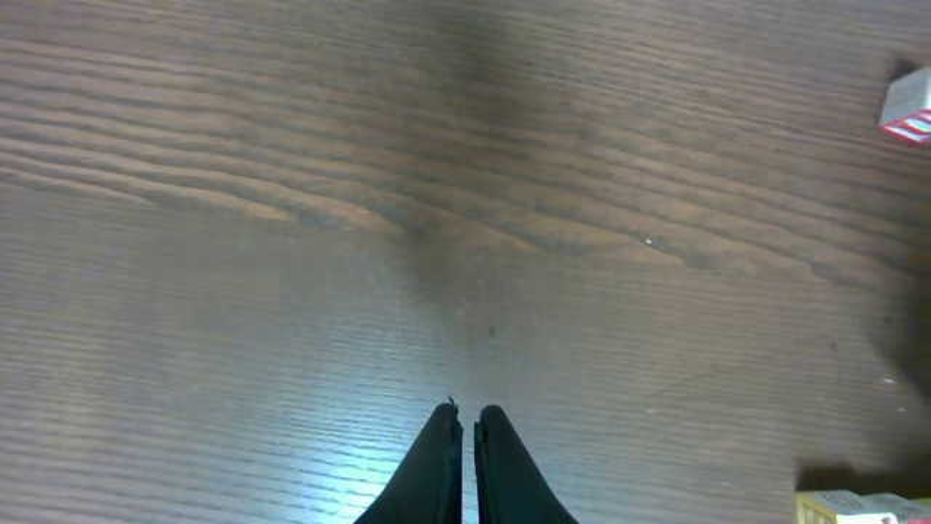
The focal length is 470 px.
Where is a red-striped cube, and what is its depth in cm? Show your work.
Location: (909, 105)
Opposite edges: (904, 74), (904, 139)
Apparent span = 139 − 74 = 65 px
Real span ≈ 3.7 cm
Depth = focal length × real span / apparent span = 470 × 3.7 / 65 = 26.8 cm
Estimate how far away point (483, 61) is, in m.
0.274
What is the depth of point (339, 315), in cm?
25.5
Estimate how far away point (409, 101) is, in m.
0.268
